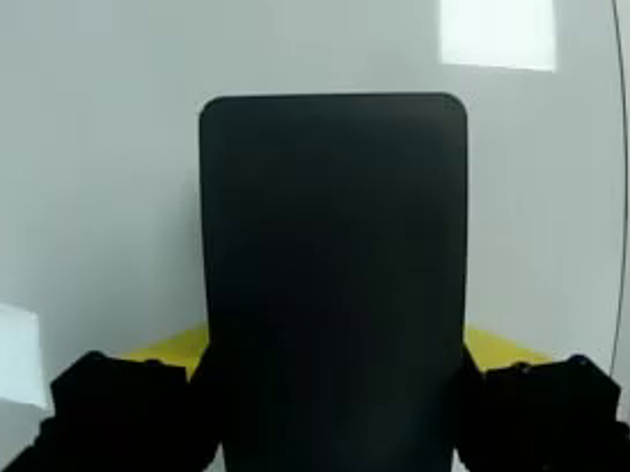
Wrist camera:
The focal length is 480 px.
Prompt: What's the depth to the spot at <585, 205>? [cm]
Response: Approximately 14.1 centimeters.

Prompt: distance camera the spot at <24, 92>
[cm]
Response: That's 14.4 centimeters.

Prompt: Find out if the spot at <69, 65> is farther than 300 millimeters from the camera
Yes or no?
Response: no

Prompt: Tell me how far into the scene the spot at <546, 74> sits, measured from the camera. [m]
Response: It's roughly 0.136 meters from the lens.

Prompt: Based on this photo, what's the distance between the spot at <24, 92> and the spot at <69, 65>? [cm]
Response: It comes to 2.2 centimeters.

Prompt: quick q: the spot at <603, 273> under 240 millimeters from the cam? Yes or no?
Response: yes

